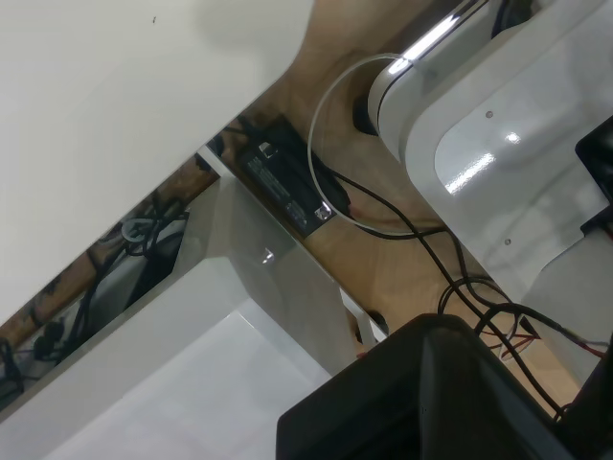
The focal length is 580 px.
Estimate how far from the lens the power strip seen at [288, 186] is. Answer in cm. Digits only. 127.3
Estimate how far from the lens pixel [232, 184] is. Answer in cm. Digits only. 119.3
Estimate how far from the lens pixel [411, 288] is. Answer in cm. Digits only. 144.6
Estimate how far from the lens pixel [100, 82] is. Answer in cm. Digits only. 32.7
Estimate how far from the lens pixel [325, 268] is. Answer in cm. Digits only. 139.9
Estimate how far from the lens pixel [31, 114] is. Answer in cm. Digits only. 33.1
